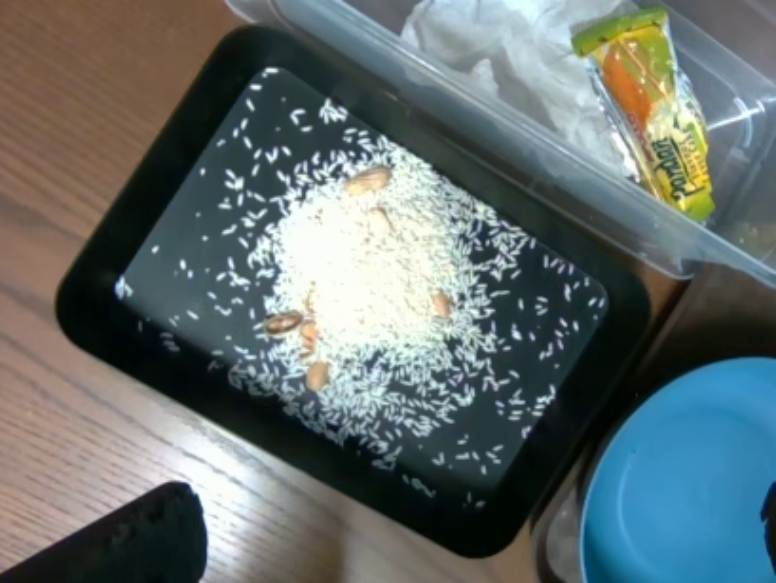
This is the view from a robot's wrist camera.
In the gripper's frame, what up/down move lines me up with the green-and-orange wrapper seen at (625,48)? Up 4.6 centimetres
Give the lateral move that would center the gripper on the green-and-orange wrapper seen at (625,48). Right 7.7 centimetres
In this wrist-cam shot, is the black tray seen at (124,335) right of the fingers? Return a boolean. False
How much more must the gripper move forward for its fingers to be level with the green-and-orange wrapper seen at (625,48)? Approx. 28.3 centimetres
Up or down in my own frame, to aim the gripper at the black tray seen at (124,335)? Down
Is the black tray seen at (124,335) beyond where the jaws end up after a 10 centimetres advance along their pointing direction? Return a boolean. True
